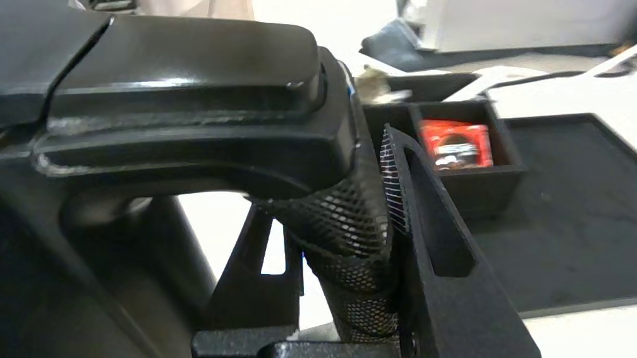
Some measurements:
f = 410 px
Question: I'd like to know the distance between the point at (x=476, y=16) and the black tray at (x=588, y=216).
1: 311 millimetres
2: 535 millimetres
Answer: 1: 311 millimetres

Question: I'd like to know the distance between the point at (x=457, y=66) and the point at (x=539, y=76).
1: 110 millimetres
2: 53 millimetres
Answer: 1: 110 millimetres

Question: I'd like to know the distance between the point at (x=541, y=283) and the point at (x=596, y=185).
1: 105 millimetres
2: 227 millimetres
3: 154 millimetres
4: 333 millimetres
Answer: 3: 154 millimetres

